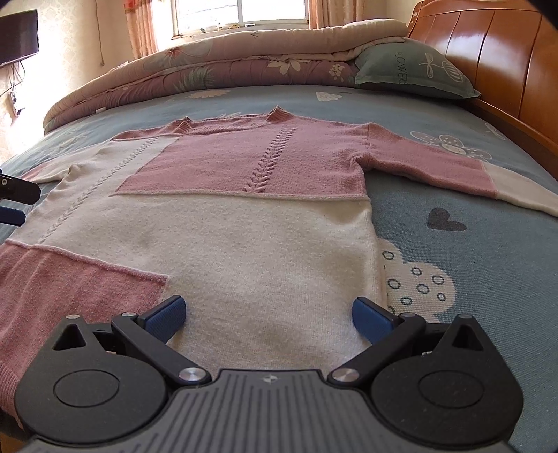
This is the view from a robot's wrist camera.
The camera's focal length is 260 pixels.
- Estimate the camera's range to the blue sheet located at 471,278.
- 5.9in
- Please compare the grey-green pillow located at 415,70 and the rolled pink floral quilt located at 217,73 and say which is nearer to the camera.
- the grey-green pillow
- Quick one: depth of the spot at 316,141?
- 12.5in
